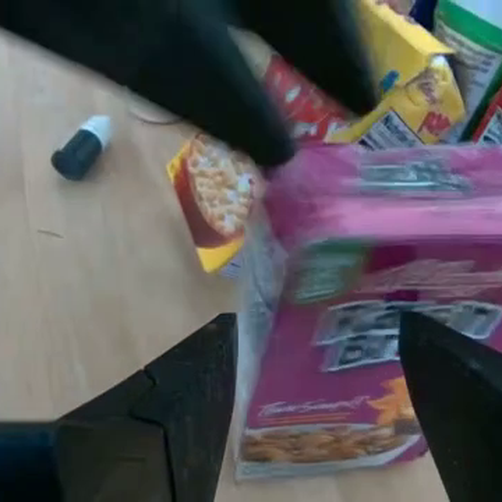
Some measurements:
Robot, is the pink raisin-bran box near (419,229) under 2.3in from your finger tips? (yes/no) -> yes
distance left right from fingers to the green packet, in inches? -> Probably 2.9in right.
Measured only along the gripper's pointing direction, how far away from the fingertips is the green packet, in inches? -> Around 3.6in forward.
